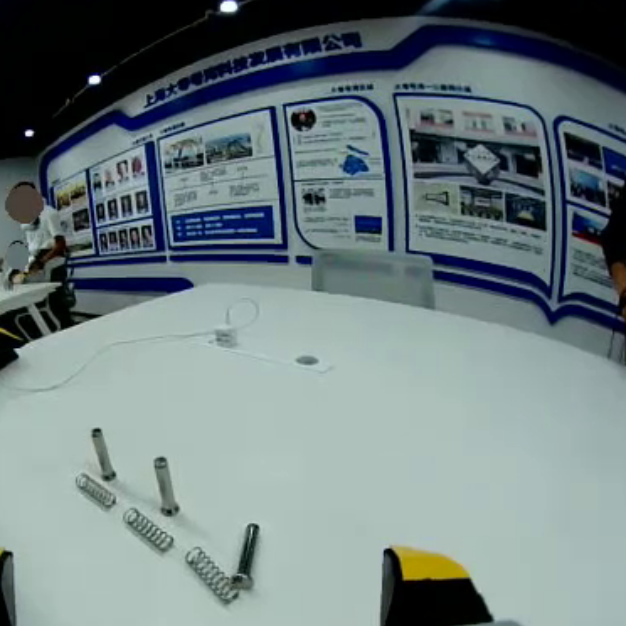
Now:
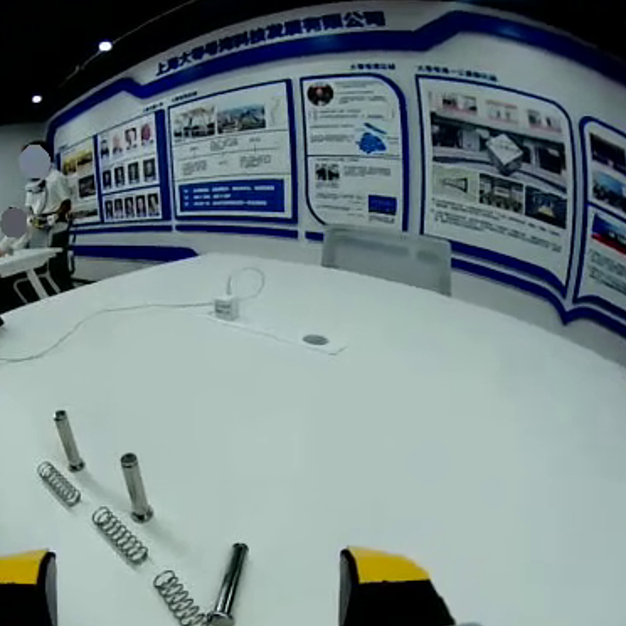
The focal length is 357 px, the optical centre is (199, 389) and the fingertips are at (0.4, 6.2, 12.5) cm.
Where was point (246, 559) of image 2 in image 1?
[258, 535]
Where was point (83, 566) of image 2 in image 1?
[117, 558]
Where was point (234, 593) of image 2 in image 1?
[251, 561]
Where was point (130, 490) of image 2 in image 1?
[161, 489]
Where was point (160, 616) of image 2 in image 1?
[190, 586]
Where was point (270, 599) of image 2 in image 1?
[280, 565]
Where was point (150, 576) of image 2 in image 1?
[180, 555]
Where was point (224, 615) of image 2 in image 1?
[245, 576]
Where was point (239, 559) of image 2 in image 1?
[253, 535]
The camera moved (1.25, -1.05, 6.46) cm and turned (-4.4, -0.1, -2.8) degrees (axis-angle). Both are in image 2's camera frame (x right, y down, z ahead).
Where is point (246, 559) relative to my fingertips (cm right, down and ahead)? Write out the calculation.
In image 1: (258, 535)
Lens distortion: large, but it has little effect on this depth
Corrected for the turn = (258, 535) rotated by (4.4, 0.1, 2.8) degrees = (251, 507)
Shift in y = 507 − 559 = -52 px
Pixels from centre = 507 − 389 = 118 px
Depth = (focal length × move down − pixels from centre × move ahead) / shift = (357 × (-1.05) − 118 × 6.46) / (-52) = (-374.85 − 762.28) / (-52) = -1137.13 / (-52) = 21.9 cm
Right of the camera ≈ 3.1 cm
Down from the camera ≈ 11.4 cm
Offset = (right, down, depth) − fingertips = (3.1, 11.4, 21.9) − (0.4, 6.2, 12.5) = (2.7, 5.2, 9.4) cm
Between the fingers? no
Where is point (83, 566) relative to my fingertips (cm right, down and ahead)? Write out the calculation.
In image 1: (117, 558)
Lens distortion: too large to triangulate
Estimated depth ≈ 21.3 cm
Right of the camera ≈ -8.0 cm
Down from the camera ≈ 12.1 cm
Offset = (right, down, depth) − fingertips = (-8.0, 12.1, 21.3) − (0.4, 6.2, 12.5) = (-8.4, 5.9, 8.8) cm
Between the fingers? no
